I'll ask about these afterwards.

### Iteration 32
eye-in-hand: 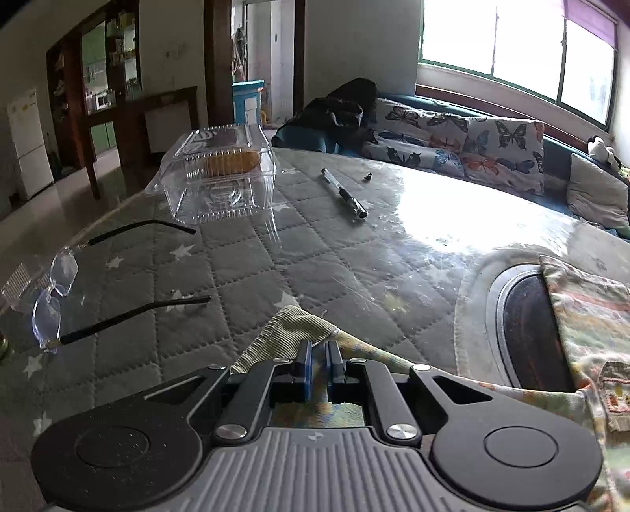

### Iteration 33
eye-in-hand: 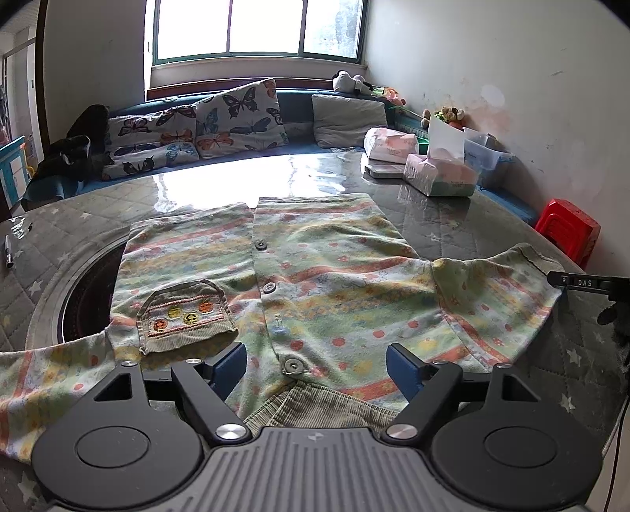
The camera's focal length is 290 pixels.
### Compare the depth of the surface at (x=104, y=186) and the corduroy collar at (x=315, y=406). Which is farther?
surface at (x=104, y=186)

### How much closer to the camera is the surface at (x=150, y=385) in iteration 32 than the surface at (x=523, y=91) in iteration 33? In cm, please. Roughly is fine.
103

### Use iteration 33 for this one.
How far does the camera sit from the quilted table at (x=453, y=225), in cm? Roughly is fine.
40

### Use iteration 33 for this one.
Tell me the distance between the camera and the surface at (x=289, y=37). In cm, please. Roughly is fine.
208

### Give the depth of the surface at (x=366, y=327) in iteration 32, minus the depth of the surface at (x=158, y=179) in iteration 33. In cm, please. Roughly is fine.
-26

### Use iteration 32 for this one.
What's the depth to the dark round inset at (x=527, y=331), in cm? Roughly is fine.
19

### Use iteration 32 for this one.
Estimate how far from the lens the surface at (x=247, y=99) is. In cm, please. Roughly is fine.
276

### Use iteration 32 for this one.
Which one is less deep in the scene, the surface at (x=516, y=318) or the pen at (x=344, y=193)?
surface at (x=516, y=318)

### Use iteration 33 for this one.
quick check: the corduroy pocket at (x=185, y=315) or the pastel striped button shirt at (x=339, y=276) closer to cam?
corduroy pocket

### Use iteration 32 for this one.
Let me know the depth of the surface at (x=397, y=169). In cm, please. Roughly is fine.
45

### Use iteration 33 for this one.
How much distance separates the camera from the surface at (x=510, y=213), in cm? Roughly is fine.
49

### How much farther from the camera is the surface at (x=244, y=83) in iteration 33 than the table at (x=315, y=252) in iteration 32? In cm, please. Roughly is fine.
161

